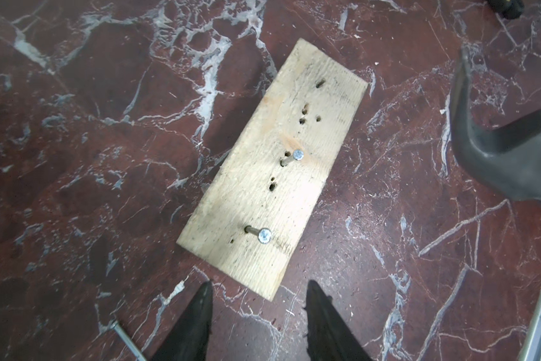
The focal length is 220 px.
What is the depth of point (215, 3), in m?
0.245
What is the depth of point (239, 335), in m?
0.180
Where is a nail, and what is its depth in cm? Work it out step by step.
Pixel: (296, 156)
Endpoints: (282, 166), (302, 151)
Span in the image = sqrt((302 - 282)^2 + (166 - 151)^2) = 25 px
Real span: about 2.0 cm
Depth = focal length * real span / span in the image = 220 * 2.0 / 25 = 17.6 cm
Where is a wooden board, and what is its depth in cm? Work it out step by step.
Pixel: (314, 86)
Endpoints: (223, 271), (345, 68)
Span in the image = sqrt((345 - 223)^2 + (271 - 68)^2) = 237 px
Real span: about 19.9 cm
Depth = focal length * real span / span in the image = 220 * 19.9 / 237 = 18.5 cm
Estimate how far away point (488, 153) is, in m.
0.108
